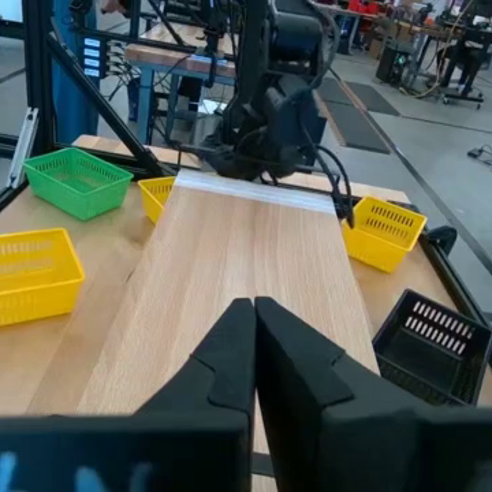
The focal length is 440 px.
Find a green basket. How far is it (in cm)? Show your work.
Position in the image: (89, 197)
Edge pixels: (28, 160), (121, 204)
Apparent size = √((121 - 28)² + (204 - 160)²) = 103 px
True size ≈ 17.3 cm
Distance = focal length · true size / apparent size = 440 · 17.3 / 103 = 73.9 cm
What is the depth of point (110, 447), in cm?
3.4
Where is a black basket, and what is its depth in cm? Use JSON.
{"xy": [432, 343], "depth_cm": 58.4}
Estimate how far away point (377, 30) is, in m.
6.010
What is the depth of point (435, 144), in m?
4.344
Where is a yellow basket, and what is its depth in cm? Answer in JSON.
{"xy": [7, 278], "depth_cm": 55.7}
